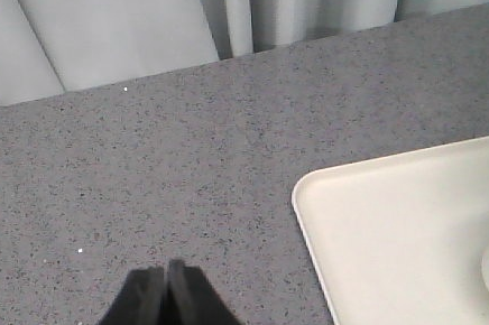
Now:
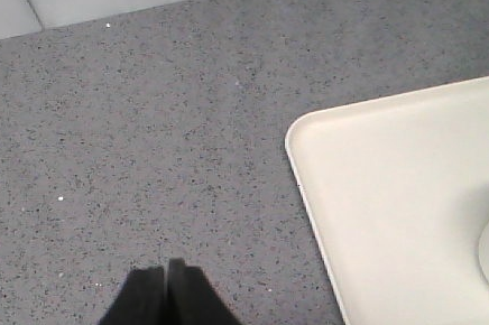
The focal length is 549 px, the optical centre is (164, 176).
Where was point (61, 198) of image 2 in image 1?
[80, 251]
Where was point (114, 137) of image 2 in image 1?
[131, 192]
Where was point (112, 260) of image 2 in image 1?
hidden
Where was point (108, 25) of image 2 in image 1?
[125, 88]
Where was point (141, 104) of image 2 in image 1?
[156, 162]
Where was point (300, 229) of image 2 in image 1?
[307, 281]
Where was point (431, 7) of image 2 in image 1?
[427, 72]
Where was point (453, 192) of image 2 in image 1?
[453, 246]
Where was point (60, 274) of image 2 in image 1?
[78, 323]
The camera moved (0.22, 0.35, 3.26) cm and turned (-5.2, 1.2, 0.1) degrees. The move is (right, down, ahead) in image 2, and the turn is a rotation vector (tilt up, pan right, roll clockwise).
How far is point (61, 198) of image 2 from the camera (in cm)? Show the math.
Match in image 1: (80, 251)
Lens distortion: small
Corrected for the turn = (80, 251) rotated by (5.2, -1.2, -0.1) degrees = (69, 201)
Parallax in x = 69 - 61 = 8 px, too small to triangulate
Depth by eye: about 50.2 cm
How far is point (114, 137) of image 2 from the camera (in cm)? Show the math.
Match in image 1: (131, 192)
Lens distortion: small
Corrected for the turn = (131, 192) rotated by (5.2, -1.2, -0.1) degrees = (119, 142)
Parallax in x = 119 - 114 = 5 px, too small to triangulate
Depth by eye: about 53.2 cm
